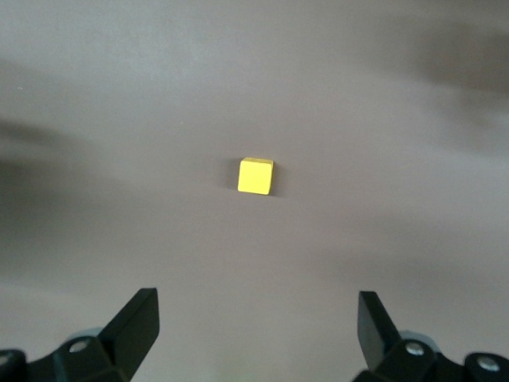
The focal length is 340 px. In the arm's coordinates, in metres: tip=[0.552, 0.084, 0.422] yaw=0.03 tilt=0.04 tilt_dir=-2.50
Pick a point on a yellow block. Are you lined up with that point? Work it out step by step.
Yellow block: pixel (255, 173)
Going straight down, the gripper lands at: (282, 175)
Error right in the image ≈ -0.041 m
Error up in the image ≈ 0.011 m
Image right, in the arm's axes = (cos(yaw), sin(yaw)) = (cos(0.03), sin(0.03)) = (1.000, 0.030)
Image up, in the arm's axes = (-sin(yaw), cos(yaw)) = (-0.030, 1.000)
Move = error right × image right + error up × image up = -0.041 × (1.000, 0.030) + 0.011 × (-0.030, 1.000) = (-0.041, 0.010) m
Target = tip + move = (0.552, 0.084) + (-0.041, 0.010) = (0.511, 0.094) m
Length of the move = √((-0.041)² + 0.010²) = 0.042 m
Lined up (within 0.02 m)? 0.042 ≥ 0.02, so no
